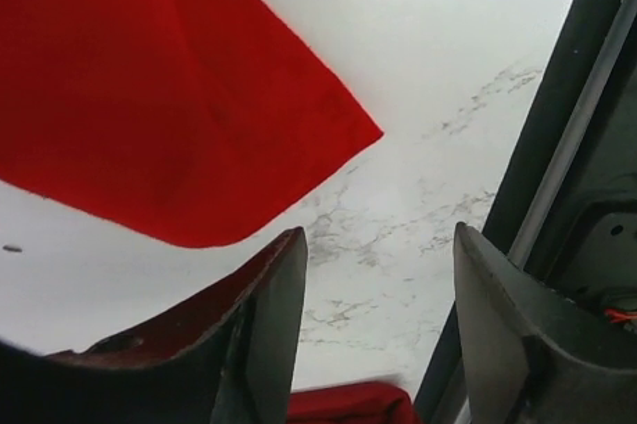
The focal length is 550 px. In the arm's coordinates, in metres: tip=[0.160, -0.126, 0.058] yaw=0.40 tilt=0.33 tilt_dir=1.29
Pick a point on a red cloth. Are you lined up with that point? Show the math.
Red cloth: at (115, 76)
Where the gripper would land: (349, 140)
Error right in the image ≈ -0.065 m
Error up in the image ≈ 0.035 m
Image right, in the arm's axes = (cos(yaw), sin(yaw)) = (cos(0.40), sin(0.40)) = (0.921, 0.389)
Image up, in the arm's axes = (-sin(yaw), cos(yaw)) = (-0.389, 0.921)
Move = error right * image right + error up * image up = -0.065 * (0.921, 0.389) + 0.035 * (-0.389, 0.921) = (-0.073, 0.007) m
Target = tip + move = (0.160, -0.126) + (-0.073, 0.007) = (0.087, -0.119) m
Length of the move = sqrt((-0.073)^2 + 0.007^2) = 0.073 m
Lined up (within 0.02 m)? 0.073 >= 0.02, so no
